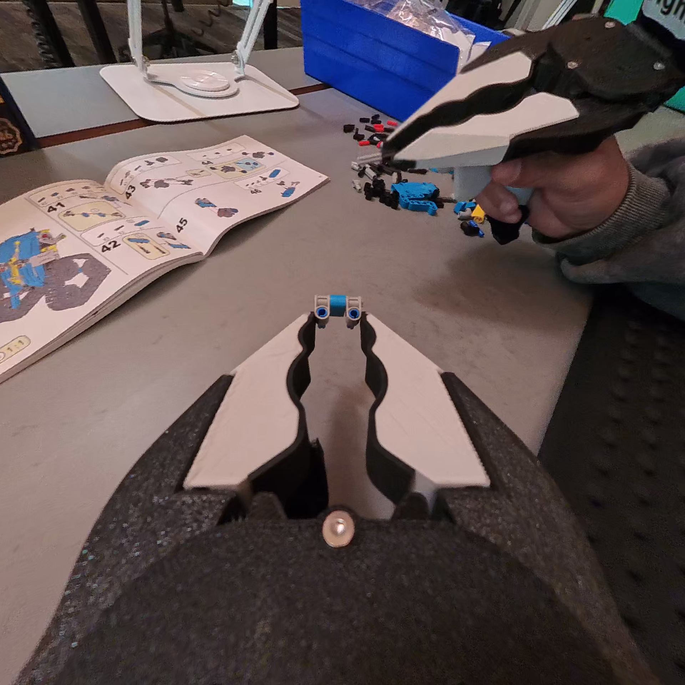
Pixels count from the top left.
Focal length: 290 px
How far from the camera would you say the point at (340, 400) is? Give it in centimeters. -> 19.0
Camera-to-point at (683, 618) range? Give it in centimeters. -> 13.7
Give me the range from the camera to the point at (67, 5). Give it in centimeters. -> 220.6
Tell me the distance from the camera to the point at (118, 288). Give it in centimeters. -> 19.1
how far the point at (67, 5) from the point at (430, 245)
Give it in centimeters. -> 383.1
